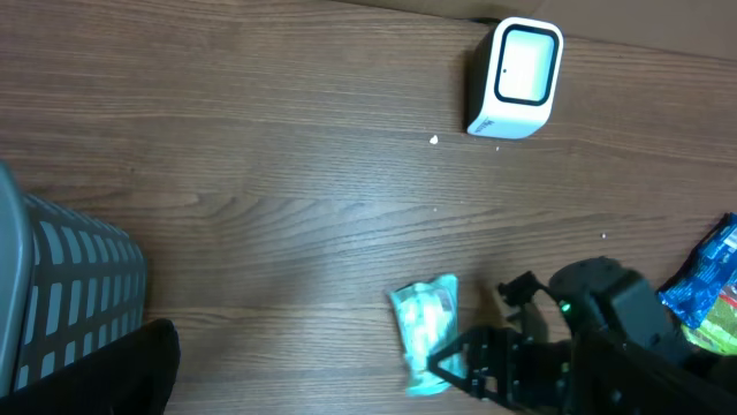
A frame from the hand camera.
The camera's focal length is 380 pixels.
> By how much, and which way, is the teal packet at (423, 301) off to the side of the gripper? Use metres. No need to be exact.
0.06 to the right
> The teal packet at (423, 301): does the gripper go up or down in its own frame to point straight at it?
down
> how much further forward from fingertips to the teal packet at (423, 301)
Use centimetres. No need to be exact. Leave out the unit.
27
